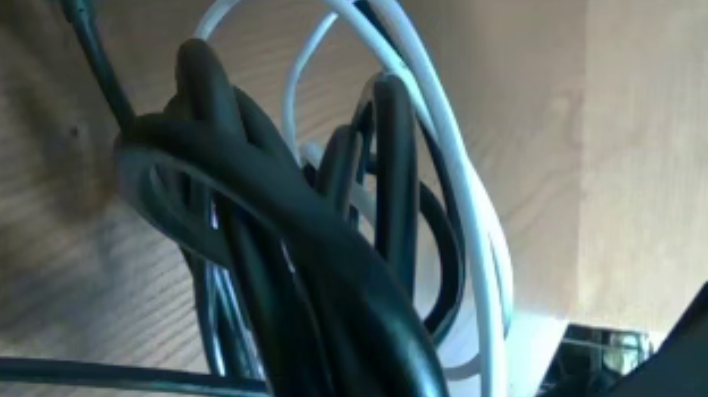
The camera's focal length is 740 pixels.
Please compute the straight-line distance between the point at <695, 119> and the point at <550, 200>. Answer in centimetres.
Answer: 20.8 cm
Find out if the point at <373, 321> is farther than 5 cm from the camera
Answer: yes
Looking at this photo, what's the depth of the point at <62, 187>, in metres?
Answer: 0.181 m
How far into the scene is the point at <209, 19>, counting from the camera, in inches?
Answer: 8.5 in
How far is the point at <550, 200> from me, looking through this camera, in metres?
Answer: 0.711 m
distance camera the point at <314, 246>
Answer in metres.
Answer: 0.078 m
